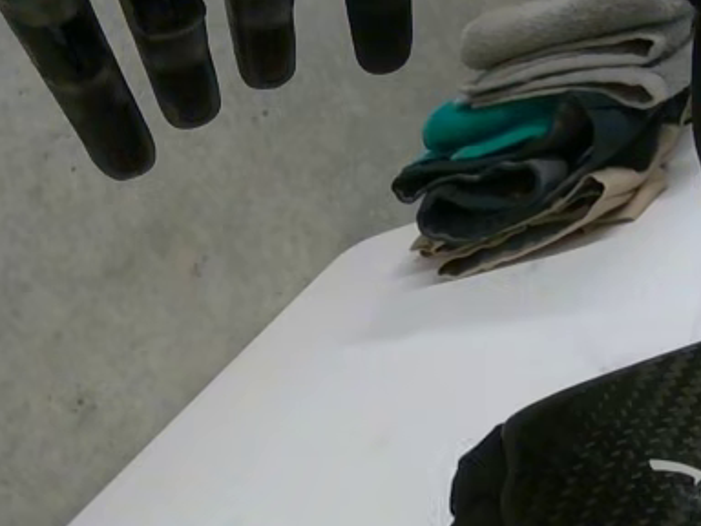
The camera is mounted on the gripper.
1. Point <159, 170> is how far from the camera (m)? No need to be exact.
I'd say 0.82 m.
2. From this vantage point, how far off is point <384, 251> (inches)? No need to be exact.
Roughly 35 in from the viewpoint.
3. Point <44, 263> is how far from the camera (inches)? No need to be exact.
Roughly 28 in.
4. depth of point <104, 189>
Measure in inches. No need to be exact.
Around 30 in.
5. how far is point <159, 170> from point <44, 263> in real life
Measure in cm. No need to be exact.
It comes to 18 cm.
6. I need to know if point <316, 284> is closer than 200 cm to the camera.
Yep.
